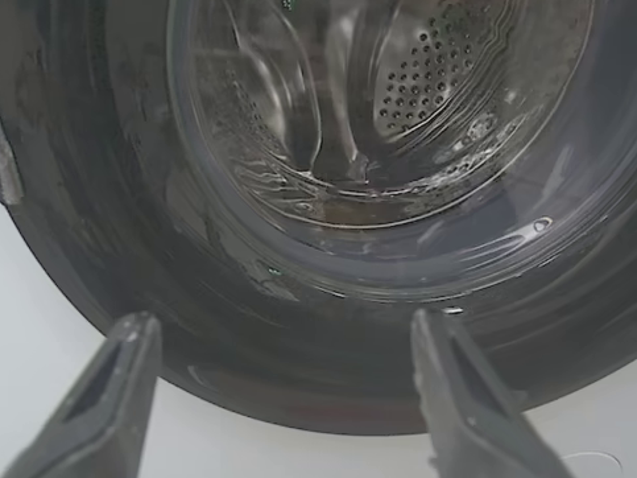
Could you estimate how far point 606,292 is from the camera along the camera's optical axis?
0.448 meters

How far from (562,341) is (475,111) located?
17.2 centimetres

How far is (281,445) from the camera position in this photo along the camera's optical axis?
51.9 centimetres

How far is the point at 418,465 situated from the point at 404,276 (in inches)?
8.01

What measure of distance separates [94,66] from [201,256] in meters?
0.125

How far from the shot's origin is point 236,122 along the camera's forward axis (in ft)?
1.325

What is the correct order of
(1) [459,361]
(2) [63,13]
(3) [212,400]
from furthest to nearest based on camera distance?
(3) [212,400]
(2) [63,13]
(1) [459,361]

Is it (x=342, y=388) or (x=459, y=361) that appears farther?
(x=342, y=388)

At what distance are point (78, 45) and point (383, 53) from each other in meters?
0.190

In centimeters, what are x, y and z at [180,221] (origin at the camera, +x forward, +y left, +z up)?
(38.4, 8.3, 1.0)

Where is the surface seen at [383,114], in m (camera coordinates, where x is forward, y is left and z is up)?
(0.444, -0.043, 0.083)

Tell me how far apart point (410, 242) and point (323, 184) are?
76 mm

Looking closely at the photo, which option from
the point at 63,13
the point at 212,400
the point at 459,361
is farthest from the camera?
the point at 212,400

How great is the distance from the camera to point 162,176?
373 mm

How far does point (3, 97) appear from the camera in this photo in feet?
1.052

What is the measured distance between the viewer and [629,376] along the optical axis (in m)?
0.548

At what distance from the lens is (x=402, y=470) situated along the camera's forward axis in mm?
561

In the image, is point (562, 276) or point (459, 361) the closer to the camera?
point (459, 361)

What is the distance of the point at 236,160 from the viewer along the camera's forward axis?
16.06 inches

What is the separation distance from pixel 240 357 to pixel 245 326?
22 millimetres

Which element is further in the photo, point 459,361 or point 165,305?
point 165,305

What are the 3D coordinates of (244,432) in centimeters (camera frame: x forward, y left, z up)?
(50.3, 5.9, -15.4)

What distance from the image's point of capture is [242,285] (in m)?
0.412
